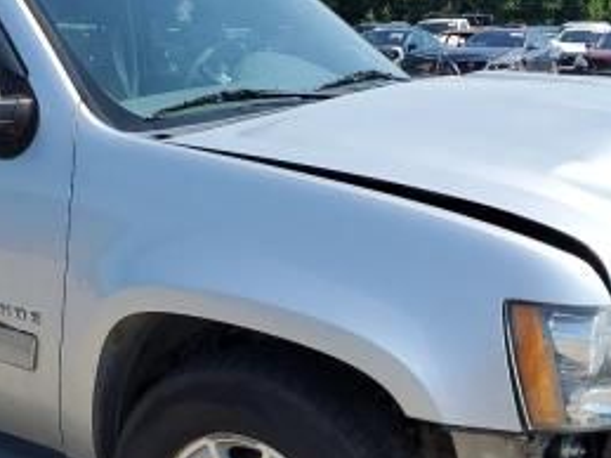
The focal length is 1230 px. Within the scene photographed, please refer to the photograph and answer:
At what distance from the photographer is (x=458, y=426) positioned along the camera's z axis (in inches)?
108

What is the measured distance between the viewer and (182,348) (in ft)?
10.9

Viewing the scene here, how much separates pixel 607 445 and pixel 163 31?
1.83 m

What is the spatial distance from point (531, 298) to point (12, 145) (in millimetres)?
1482

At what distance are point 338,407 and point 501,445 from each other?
1.27 ft

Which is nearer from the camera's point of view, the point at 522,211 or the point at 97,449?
the point at 522,211

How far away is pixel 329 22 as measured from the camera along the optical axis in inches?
177

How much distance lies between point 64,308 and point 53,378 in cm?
23

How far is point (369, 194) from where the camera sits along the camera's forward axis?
9.43 feet

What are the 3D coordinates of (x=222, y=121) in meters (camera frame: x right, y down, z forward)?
(-0.23, -0.30, 3.43)

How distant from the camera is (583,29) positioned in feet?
124

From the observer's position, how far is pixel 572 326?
2698 millimetres

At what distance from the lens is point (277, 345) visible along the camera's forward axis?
306 centimetres

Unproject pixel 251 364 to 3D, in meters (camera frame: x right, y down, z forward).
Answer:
(-0.13, 0.33, 3.01)

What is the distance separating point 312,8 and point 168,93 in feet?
3.73

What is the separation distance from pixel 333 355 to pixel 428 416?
252 millimetres

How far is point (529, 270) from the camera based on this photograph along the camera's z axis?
2.69m

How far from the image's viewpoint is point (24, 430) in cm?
353

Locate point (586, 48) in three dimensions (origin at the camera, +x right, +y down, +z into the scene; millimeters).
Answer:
(6584, -4282, 30623)
